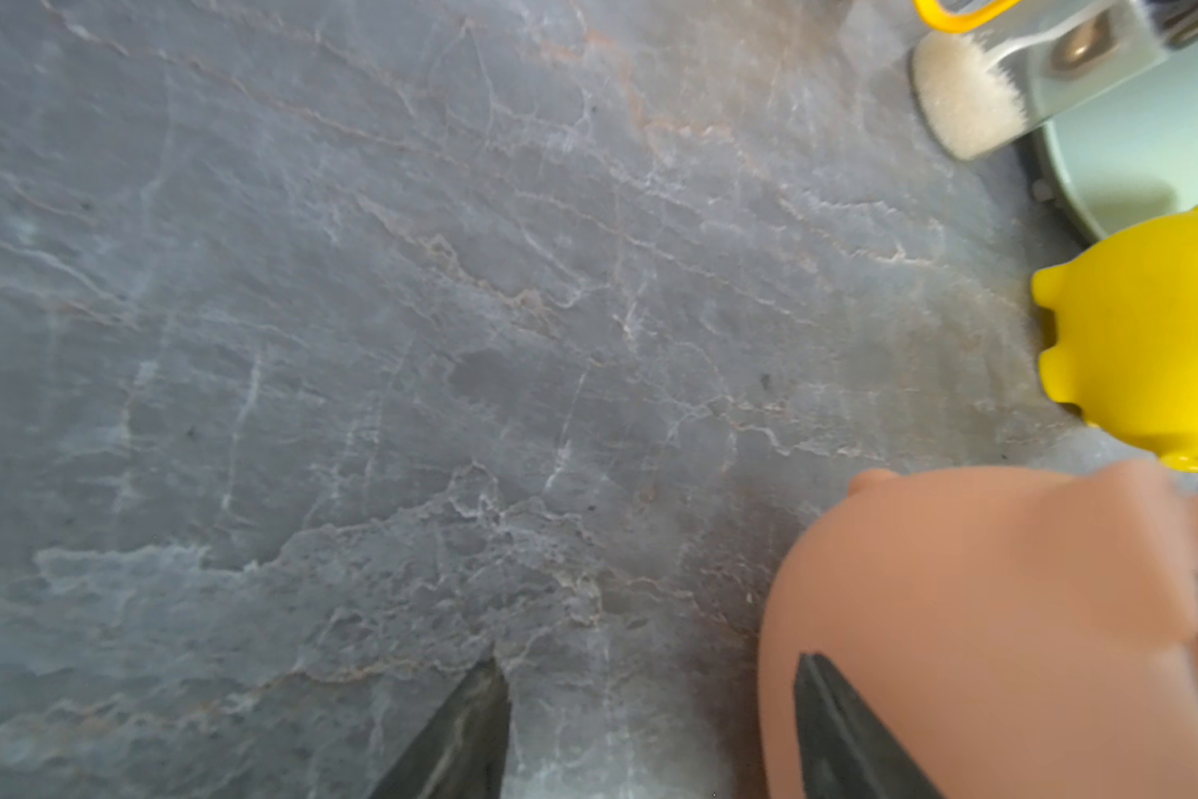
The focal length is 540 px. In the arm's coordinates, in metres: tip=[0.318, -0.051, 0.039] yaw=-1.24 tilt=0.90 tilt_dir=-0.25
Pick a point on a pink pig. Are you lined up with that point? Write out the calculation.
Pink pig: pixel (1010, 616)
Spot straight below the gripper: (563, 638)
Error right in the picture ~ 0.041 m
Error up in the picture ~ 0.011 m
Picture right, in the arm's axes = (cos(yaw), sin(yaw)) = (cos(-1.24), sin(-1.24)) = (0.325, -0.946)
Picture up, in the arm's axes = (-sin(yaw), cos(yaw)) = (0.946, 0.325)
Move = error right * picture right + error up * picture up = 0.041 * (0.325, -0.946) + 0.011 * (0.946, 0.325) = (0.024, -0.035) m
Target = tip + move = (0.318, -0.051) + (0.024, -0.035) = (0.342, -0.086) m
Distance to move = sqrt(0.024**2 + (-0.035)**2) = 0.042 m
Lined up (within 0.02 m)? 0.042 >= 0.02, so no
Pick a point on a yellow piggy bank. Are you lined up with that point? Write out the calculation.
Yellow piggy bank: pixel (1193, 341)
Spot straight below the gripper: (563, 638)
Error right in the picture ~ 0.266 m
Error up in the picture ~ 0.095 m
Picture right, in the arm's axes = (cos(yaw), sin(yaw)) = (cos(-1.24), sin(-1.24)) = (0.325, -0.946)
Picture up, in the arm's axes = (-sin(yaw), cos(yaw)) = (0.946, 0.325)
Move = error right * picture right + error up * picture up = 0.266 * (0.325, -0.946) + 0.095 * (0.946, 0.325) = (0.176, -0.221) m
Target = tip + move = (0.318, -0.051) + (0.176, -0.221) = (0.494, -0.272) m
Distance to move = sqrt(0.176**2 + (-0.221)**2) = 0.283 m
Lined up (within 0.02 m)? 0.283 >= 0.02, so no
